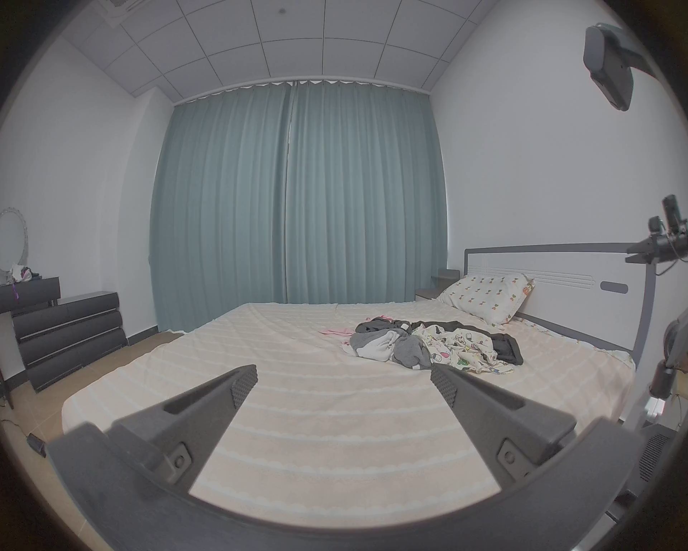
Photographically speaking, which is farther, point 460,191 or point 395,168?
point 395,168

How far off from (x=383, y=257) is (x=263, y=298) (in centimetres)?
122.6

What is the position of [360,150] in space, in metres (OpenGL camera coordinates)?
(0.182, 1.254, -1.665)

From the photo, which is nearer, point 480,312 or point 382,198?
point 480,312

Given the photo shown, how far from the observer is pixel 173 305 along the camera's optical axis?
5.345 feet

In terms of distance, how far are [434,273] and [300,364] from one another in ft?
5.826

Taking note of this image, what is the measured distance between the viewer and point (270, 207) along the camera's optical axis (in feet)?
5.353

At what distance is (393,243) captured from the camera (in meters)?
1.788

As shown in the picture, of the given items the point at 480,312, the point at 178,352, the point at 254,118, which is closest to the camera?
the point at 178,352

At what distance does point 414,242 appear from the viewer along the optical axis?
182.1cm

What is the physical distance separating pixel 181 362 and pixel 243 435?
0.462 metres

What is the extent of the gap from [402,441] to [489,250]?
1488 millimetres

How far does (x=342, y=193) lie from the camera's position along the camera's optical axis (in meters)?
1.693

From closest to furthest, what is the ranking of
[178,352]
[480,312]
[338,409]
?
1. [338,409]
2. [178,352]
3. [480,312]

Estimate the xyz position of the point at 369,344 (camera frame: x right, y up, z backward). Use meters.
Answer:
(0.100, -0.254, -0.650)

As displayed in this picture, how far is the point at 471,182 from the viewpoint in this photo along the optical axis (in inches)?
53.34

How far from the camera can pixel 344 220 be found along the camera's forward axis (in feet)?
5.643

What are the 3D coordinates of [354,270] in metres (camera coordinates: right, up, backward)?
(0.117, 0.040, -1.770)

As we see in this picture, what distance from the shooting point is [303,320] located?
3.545 feet

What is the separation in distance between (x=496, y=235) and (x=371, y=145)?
1449 mm

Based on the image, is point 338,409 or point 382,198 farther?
point 382,198

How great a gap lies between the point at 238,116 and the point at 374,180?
66.82 inches

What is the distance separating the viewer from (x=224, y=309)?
168.6cm
